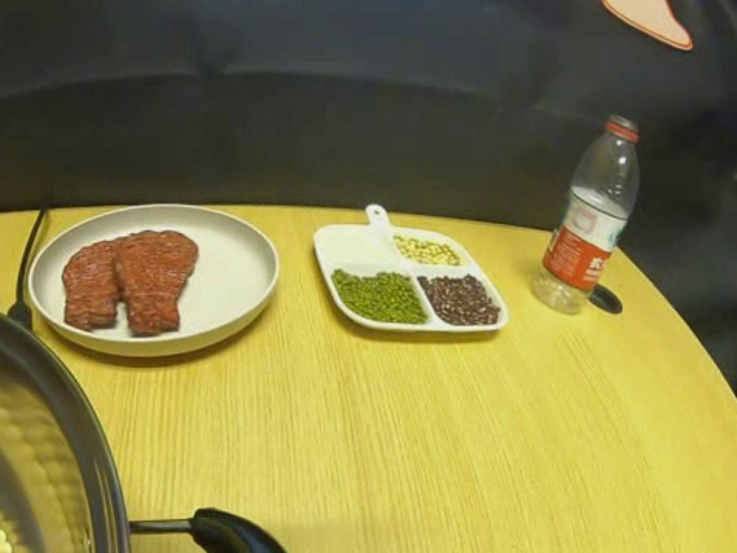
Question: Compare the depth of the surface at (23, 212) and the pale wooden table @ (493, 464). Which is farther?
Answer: The surface at (23, 212)

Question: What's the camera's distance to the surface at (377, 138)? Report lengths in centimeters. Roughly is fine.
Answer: 53 centimeters

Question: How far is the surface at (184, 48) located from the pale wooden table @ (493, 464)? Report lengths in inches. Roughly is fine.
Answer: 19 inches

